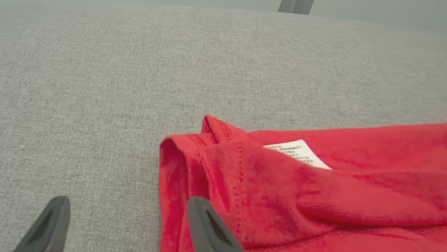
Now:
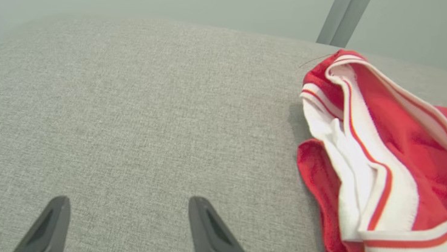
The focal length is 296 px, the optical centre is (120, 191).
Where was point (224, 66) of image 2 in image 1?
[174, 53]
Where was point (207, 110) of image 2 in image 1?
[155, 115]
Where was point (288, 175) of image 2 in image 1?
hidden
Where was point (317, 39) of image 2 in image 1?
[279, 8]
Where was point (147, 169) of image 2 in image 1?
[81, 208]
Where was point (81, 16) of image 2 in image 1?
[11, 9]
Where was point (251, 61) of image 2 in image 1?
[205, 44]
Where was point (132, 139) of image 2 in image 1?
[62, 166]
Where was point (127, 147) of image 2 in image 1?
[55, 179]
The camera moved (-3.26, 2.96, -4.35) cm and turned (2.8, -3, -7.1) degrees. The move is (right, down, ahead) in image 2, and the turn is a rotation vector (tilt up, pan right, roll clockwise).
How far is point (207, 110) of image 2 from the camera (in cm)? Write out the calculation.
Match in image 1: (155, 115)
Lens distortion: small
With the camera's turn undone = (155, 115) rotated by (-2.8, 3, 7.1) degrees = (179, 135)
Shift in x = 179 - 207 = -28 px
Pixels from centre = 179 - 120 = 59 px
Depth = (focal length * move right - pixels from centre * move ahead) / shift = (296 * (-3.26) - 59 * (-4.35)) / (-28) = (-964.96 - (-256.65)) / (-28) = -708.31 / (-28) = 25.3 cm
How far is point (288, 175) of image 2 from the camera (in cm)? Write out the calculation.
Match in image 1: hidden, so can't triangulate
Depth: about 20.0 cm
